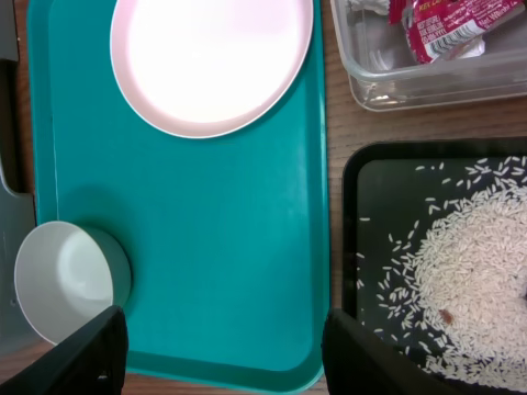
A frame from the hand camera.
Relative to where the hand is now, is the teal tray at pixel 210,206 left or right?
left
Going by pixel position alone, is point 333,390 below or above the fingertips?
below
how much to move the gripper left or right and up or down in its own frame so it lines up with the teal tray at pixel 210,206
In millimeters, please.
left 13 millimeters / down 74 millimeters
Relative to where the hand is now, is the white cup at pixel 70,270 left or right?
left
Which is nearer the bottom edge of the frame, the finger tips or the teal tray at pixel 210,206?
the finger tips
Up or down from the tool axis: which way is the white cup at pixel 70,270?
down
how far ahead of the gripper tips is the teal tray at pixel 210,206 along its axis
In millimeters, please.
~223 millimeters
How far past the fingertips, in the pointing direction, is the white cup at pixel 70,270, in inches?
~9.5 inches
